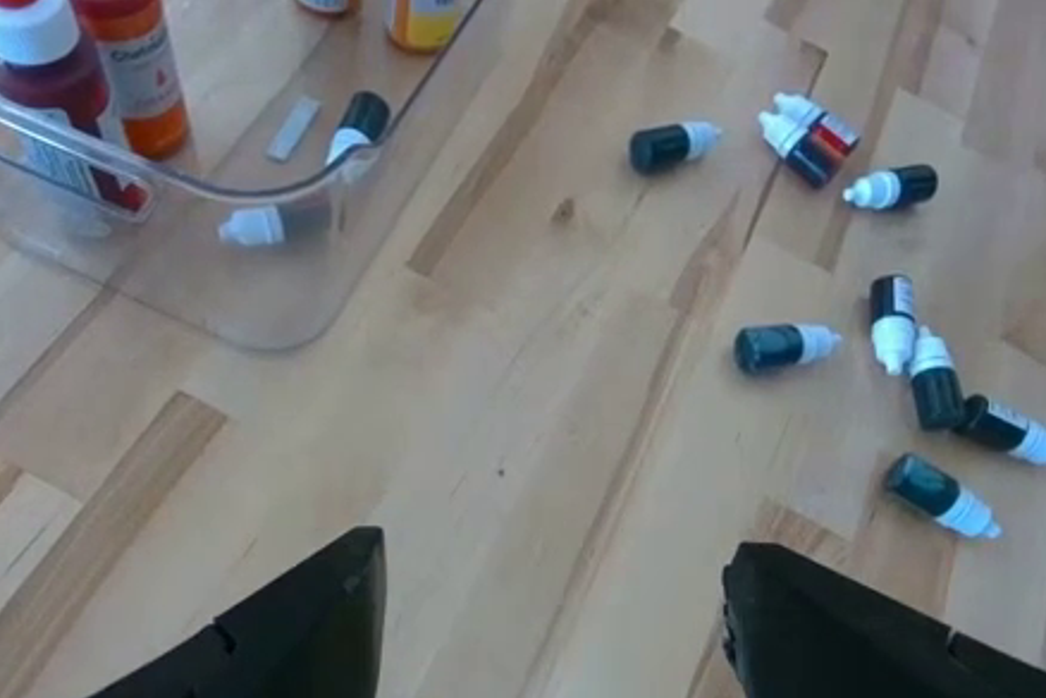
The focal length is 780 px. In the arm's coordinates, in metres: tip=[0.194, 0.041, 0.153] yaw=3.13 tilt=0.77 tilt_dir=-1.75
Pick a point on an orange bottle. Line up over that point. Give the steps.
Orange bottle: at (139, 44)
Spot straight below the gripper: (445, 682)
Gap right in the image ≈ -0.121 m
Gap up in the image ≈ 0.211 m
Image right, in the arm's axes = (cos(yaw), sin(yaw)) = (cos(3.13), sin(3.13)) = (-1.000, 0.012)
Image up, in the arm's axes = (-sin(yaw), cos(yaw)) = (-0.012, -1.000)
Move = gap right × image right + gap up × image up = -0.121 × (-1.000, 0.012) + 0.211 × (-0.012, -1.000) = (0.118, -0.212) m
New position = tip + move = (0.194, 0.041) + (0.118, -0.212) = (0.312, -0.171) m
Distance to move = √(0.118² + (-0.212)²) = 0.243 m
Lined up to begin with (within 0.02 m)? 0.243 ≥ 0.02, so no
